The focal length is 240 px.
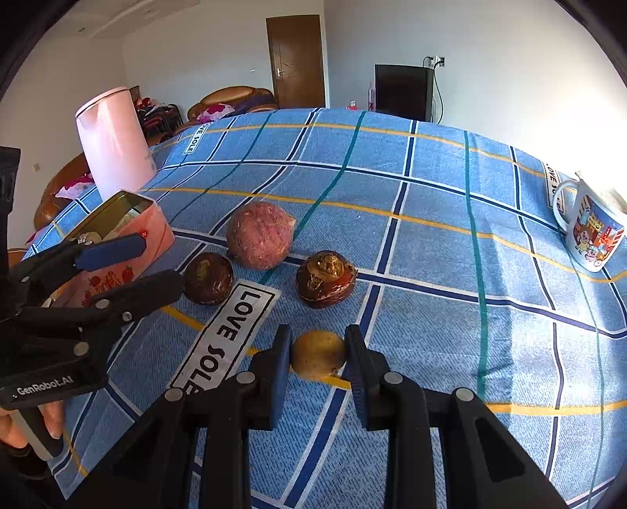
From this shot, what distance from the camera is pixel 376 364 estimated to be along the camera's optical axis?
8.5 cm

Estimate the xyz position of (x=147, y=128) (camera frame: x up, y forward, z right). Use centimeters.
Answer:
(220.7, 258.3, -263.3)

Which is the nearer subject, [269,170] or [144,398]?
[144,398]

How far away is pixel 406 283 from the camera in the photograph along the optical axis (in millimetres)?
159

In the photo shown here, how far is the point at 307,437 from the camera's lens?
3.91 inches

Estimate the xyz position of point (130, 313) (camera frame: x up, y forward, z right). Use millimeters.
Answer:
(-20, 85, -85)

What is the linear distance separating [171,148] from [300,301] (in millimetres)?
485

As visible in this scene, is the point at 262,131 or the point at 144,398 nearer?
the point at 144,398

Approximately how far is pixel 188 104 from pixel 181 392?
4.53m

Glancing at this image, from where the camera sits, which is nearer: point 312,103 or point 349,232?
point 349,232

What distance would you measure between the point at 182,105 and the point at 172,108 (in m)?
0.24

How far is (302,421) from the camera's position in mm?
105

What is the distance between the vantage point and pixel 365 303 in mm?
152

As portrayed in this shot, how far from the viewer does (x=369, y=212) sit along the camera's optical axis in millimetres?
219

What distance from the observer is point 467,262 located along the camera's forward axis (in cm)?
16.6

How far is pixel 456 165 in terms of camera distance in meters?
0.25

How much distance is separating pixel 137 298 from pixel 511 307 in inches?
8.93

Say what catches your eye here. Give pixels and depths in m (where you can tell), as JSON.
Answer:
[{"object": "large reddish round fruit", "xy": [260, 235], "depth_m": 0.150}, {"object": "pink kettle", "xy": [114, 141]}, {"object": "printed mug", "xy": [592, 231]}, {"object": "small yellow-brown fruit", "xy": [318, 353], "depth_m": 0.104}, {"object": "brown knobbly fruit", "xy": [325, 278], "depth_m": 0.144}, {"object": "dark round fruit", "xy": [209, 277], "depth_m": 0.149}]
